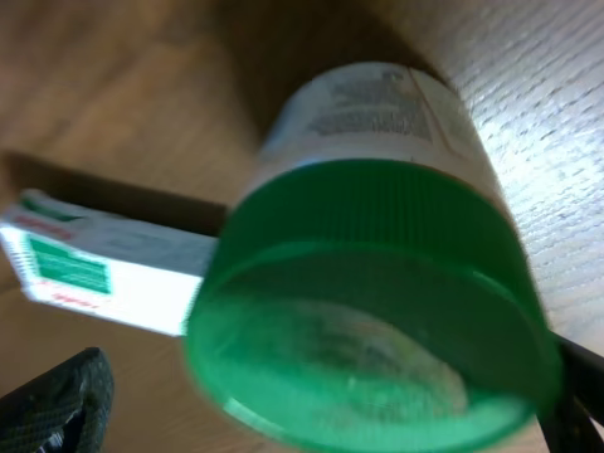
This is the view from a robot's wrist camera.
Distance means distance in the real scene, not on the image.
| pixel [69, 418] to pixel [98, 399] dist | 1.0 centimeters. |
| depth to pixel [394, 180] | 7.1 centimeters. |
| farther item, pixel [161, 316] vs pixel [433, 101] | Pixel [161, 316]. |
